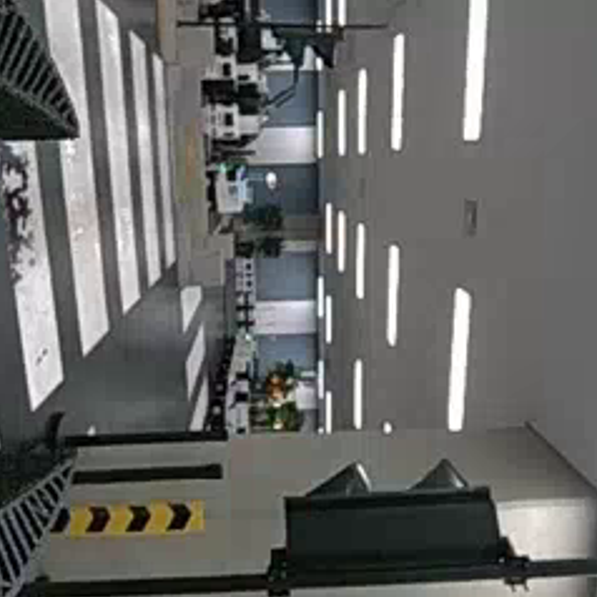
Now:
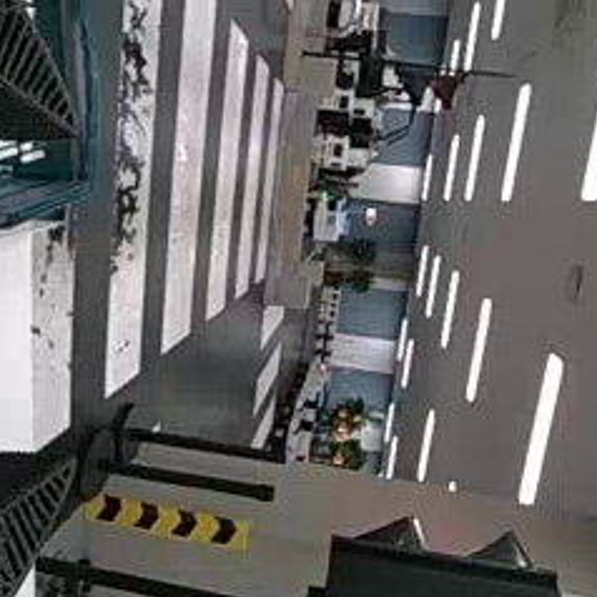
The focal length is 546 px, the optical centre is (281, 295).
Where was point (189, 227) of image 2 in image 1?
[89, 221]
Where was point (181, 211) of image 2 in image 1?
[79, 207]
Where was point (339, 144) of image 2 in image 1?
[229, 113]
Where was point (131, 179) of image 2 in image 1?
[17, 180]
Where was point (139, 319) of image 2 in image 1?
[53, 325]
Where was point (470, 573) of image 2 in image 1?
[415, 503]
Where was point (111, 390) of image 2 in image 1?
[37, 402]
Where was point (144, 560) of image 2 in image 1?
[101, 563]
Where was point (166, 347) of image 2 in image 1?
[87, 348]
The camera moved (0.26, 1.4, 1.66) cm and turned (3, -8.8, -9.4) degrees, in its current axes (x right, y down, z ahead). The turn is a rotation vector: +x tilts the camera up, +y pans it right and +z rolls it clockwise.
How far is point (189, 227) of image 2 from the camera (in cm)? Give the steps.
Match in image 1: (89, 221)
Lens distortion: small
With the camera's turn undone = (89, 221) rotated by (-3, 8.8, 9.4) degrees = (191, 230)
Parallax in y = 230 - 227 = 3 px, too small to triangulate
Depth by eye: about 356.8 cm
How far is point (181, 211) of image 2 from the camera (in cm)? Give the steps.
Match in image 1: (79, 207)
Lens distortion: small
With the camera's turn undone = (79, 207) rotated by (-3, 8.8, 9.4) degrees = (184, 216)
Parallax in y = 216 - 211 = 5 px, too small to triangulate
Depth by eye: about 338.7 cm
